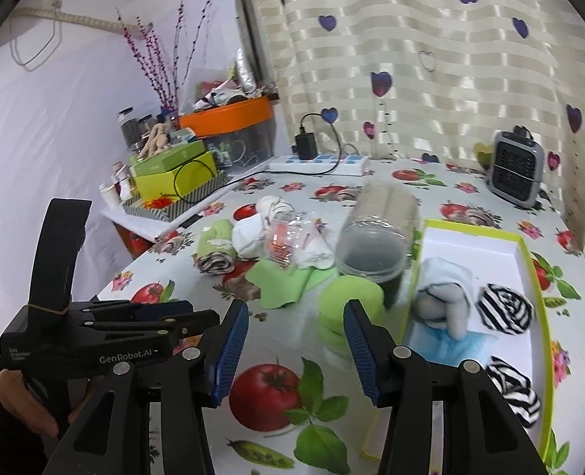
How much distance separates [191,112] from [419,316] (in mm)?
775

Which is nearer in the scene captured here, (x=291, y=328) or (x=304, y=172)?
(x=291, y=328)

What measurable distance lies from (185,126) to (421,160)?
2.319 ft

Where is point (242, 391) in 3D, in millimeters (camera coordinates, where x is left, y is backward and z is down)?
(45, -183, 137)

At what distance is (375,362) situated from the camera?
72 millimetres

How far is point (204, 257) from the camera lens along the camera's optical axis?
312 millimetres

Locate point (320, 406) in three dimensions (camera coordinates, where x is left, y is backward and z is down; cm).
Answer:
(-2.3, -16.2, 13.6)

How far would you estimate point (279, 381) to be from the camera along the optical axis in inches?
7.39

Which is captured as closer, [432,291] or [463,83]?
[432,291]

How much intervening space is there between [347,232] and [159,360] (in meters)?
0.22

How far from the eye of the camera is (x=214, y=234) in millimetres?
368

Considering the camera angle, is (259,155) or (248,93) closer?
(248,93)

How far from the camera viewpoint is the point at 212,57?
0.69 m

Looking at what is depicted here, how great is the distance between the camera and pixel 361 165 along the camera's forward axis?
516 millimetres

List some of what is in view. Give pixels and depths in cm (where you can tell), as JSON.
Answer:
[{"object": "lime-edged white tray", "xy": [482, 242], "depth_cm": 25.2}, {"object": "green cloth", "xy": [281, 284], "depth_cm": 28.2}, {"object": "white sock", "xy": [249, 234], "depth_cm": 32.9}, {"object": "small grey heater", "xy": [516, 174]}, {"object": "power strip", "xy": [319, 164], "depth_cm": 56.2}, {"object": "striped brown sock roll", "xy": [215, 262], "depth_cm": 31.5}]

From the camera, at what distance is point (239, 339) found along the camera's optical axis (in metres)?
0.10

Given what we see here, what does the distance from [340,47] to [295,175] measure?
0.36 m

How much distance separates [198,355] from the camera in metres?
0.07
